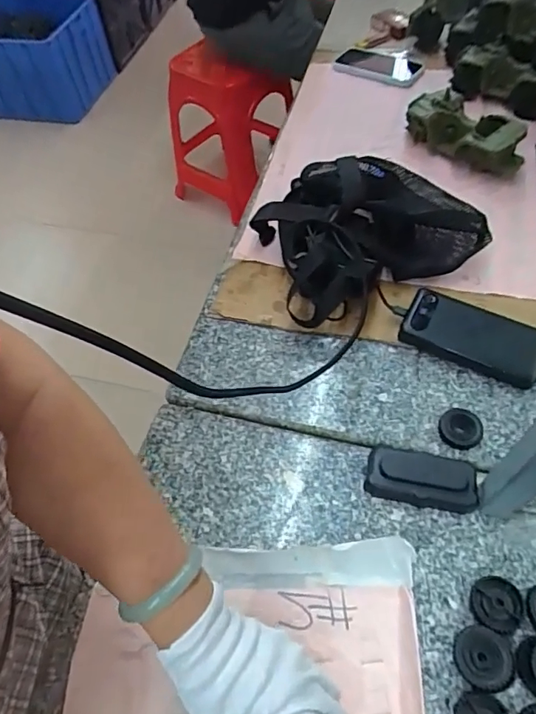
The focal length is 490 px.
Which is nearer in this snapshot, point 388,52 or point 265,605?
point 265,605

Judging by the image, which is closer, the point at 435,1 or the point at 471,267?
the point at 471,267

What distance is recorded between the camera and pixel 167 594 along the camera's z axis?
0.328 m

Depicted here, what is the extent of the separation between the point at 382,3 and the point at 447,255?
3.224ft

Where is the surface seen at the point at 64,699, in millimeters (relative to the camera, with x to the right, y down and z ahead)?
(-170, 286, 405)

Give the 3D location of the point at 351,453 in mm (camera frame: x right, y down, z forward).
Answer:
(89, 104, 521)

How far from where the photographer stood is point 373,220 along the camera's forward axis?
0.630 meters

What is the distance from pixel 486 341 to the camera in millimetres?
566

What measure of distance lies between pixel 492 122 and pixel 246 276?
0.473 meters

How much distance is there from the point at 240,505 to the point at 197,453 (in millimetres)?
76

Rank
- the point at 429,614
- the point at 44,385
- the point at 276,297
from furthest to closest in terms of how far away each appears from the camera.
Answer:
the point at 276,297
the point at 429,614
the point at 44,385

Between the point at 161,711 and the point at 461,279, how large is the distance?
58.0cm

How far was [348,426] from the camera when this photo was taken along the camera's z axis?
53.8cm

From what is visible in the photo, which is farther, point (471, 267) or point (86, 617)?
point (471, 267)

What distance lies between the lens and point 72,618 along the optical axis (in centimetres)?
44.3

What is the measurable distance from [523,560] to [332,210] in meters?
0.429

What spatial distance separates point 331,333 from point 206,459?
0.217m

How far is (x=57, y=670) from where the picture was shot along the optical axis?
422 millimetres

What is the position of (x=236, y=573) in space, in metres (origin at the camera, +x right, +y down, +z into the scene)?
(-0.029, 0.203, 0.454)

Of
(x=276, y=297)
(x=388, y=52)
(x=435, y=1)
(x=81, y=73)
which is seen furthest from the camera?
(x=81, y=73)

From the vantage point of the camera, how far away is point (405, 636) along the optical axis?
42.0 cm

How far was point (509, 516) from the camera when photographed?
0.478 m

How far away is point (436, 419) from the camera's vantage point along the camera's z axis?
0.538 m
